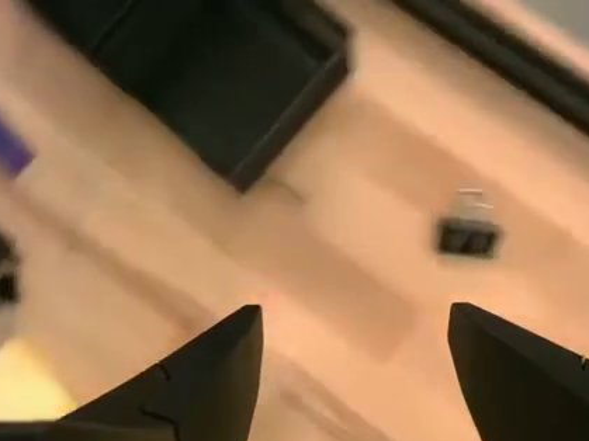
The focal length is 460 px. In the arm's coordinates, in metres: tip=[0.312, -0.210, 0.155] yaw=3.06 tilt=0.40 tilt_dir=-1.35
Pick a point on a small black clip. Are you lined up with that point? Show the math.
Small black clip: at (468, 235)
Spot straight below the gripper: (377, 288)
Offset right in the image ≈ 0.053 m
Offset up in the image ≈ 0.032 m
Image right, in the arm's axes = (cos(yaw), sin(yaw)) = (cos(3.06), sin(3.06)) = (-0.997, 0.082)
Image up, in the arm's axes = (-sin(yaw), cos(yaw)) = (-0.082, -0.997)
Move = offset right * image right + offset up * image up = 0.053 * (-0.997, 0.082) + 0.032 * (-0.082, -0.997) = (-0.055, -0.028) m
New position = tip + move = (0.312, -0.210) + (-0.055, -0.028) = (0.257, -0.238) m
Length of the move = sqrt((-0.055)^2 + (-0.028)^2) = 0.062 m
Lined up (within 0.02 m)? 0.062 >= 0.02, so no
